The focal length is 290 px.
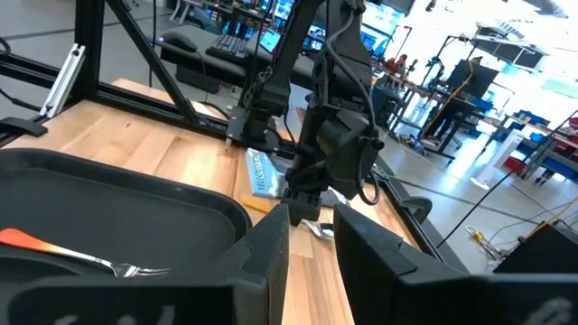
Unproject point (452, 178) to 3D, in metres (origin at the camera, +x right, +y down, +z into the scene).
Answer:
(2.370, 0.194, 4.169)

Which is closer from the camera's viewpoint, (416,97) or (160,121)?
(160,121)

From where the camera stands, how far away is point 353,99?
1.250ft

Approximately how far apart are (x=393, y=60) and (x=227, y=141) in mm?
4954

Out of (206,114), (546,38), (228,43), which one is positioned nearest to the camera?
(206,114)

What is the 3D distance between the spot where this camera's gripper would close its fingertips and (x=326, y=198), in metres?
0.52

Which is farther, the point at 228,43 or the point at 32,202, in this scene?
the point at 228,43

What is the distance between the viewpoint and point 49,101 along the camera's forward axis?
53.1cm

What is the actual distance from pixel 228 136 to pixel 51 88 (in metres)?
0.38

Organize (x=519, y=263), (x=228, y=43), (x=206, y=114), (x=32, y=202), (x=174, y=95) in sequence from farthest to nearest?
1. (x=519, y=263)
2. (x=228, y=43)
3. (x=206, y=114)
4. (x=174, y=95)
5. (x=32, y=202)

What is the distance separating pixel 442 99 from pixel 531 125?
1.51 m

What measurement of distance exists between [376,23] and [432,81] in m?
1.42

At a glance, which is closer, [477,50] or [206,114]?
[206,114]

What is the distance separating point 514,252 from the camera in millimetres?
2162

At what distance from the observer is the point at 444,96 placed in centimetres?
435.1

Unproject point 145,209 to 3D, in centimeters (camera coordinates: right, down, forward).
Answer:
(-20.2, 6.4, 41.5)

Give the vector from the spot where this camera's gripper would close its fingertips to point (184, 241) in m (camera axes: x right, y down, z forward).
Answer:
(-0.148, 0.085, 0.282)

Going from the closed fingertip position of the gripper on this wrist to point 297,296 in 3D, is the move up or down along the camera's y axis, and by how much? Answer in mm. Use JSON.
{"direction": "down", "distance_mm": 156}

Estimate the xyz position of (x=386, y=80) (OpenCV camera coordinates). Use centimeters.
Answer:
(170.1, -143.1, 495.4)

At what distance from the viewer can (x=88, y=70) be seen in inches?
23.42

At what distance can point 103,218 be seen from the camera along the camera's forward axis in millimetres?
375

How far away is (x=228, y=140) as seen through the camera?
2.215ft

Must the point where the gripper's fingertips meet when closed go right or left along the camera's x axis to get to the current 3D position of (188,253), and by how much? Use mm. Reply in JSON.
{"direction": "left", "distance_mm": 138}

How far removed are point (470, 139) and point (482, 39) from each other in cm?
164.3

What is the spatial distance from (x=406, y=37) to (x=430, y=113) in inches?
53.33

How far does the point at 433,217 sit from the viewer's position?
2.86 meters

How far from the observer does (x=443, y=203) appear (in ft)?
10.72
